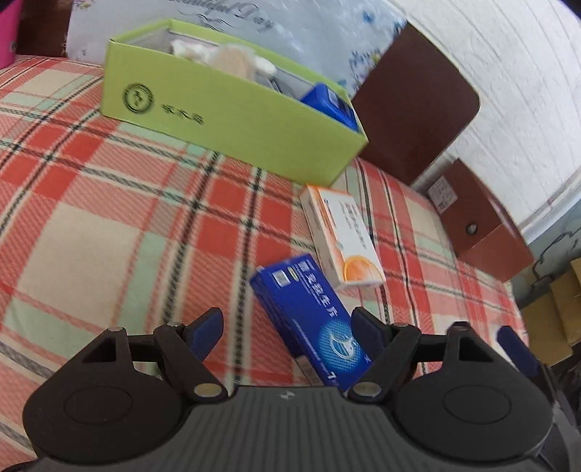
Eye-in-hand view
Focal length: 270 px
i need the depth for pixel (x=219, y=27) Somewhere near 0.270 meters.
Pixel (x=278, y=221) vs pixel (x=393, y=274), which is nearer the lens? Pixel (x=278, y=221) is nearer the lens.
From where this photo was taken, how far away is pixel (x=264, y=65)? I'd say 0.259 meters.
Estimate the distance between the camera and pixel (x=408, y=161). Close to 0.447 meters.
Distance from camera: which is greater, pixel (x=380, y=230) or pixel (x=479, y=304)? Pixel (x=479, y=304) lies farther out.
Straight-line distance, pixel (x=393, y=274) to pixel (x=264, y=65)? Straight line: 0.288 meters.
